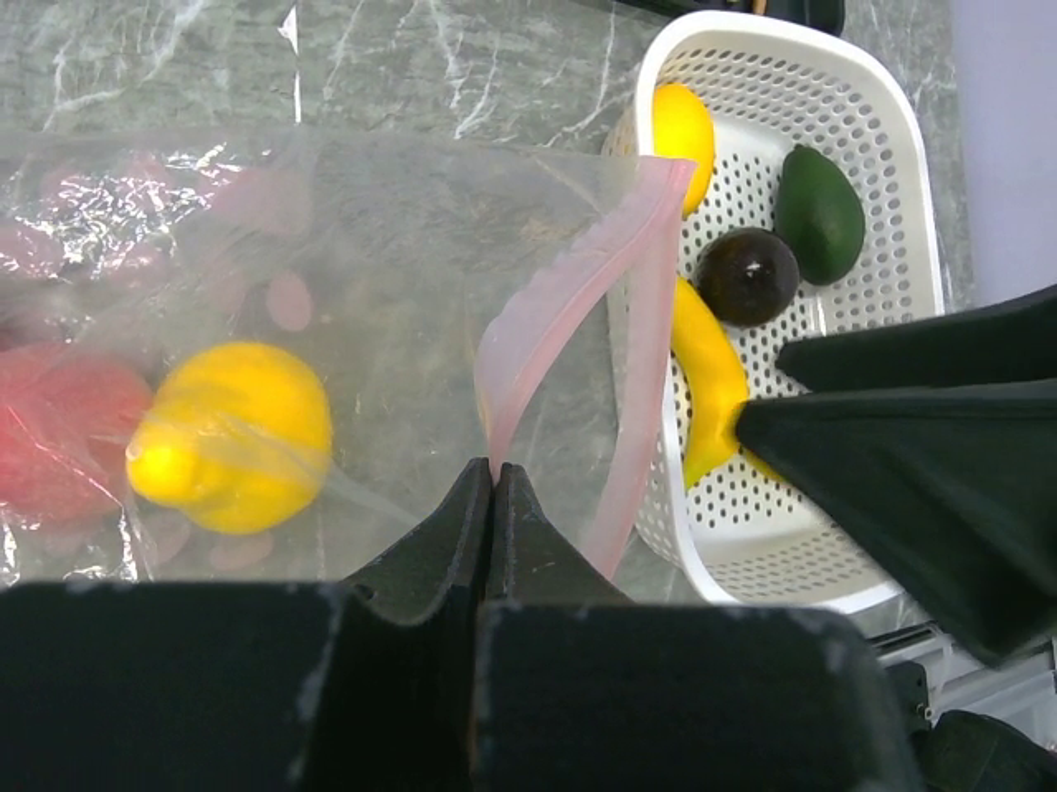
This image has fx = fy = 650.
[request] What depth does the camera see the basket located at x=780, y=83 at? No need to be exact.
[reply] 0.43 meters
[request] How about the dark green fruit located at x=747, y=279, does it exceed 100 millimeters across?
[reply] no
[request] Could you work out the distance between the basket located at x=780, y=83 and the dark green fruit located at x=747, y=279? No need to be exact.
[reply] 0.14 meters
